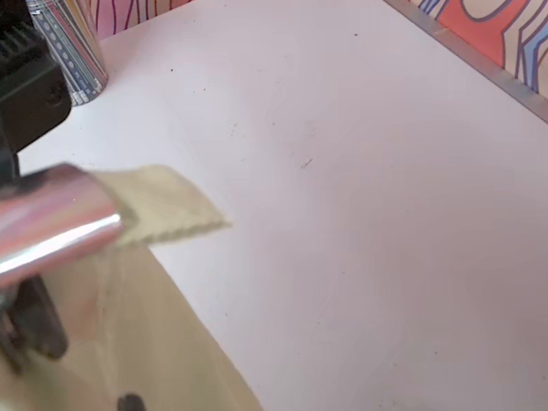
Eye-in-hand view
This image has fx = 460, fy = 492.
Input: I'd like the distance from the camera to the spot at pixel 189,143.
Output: About 51.3 centimeters
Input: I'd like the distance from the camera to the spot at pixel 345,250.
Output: About 45.9 centimeters
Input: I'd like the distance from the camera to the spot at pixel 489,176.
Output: About 50.9 centimeters
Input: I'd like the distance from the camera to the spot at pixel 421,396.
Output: About 40.3 centimeters
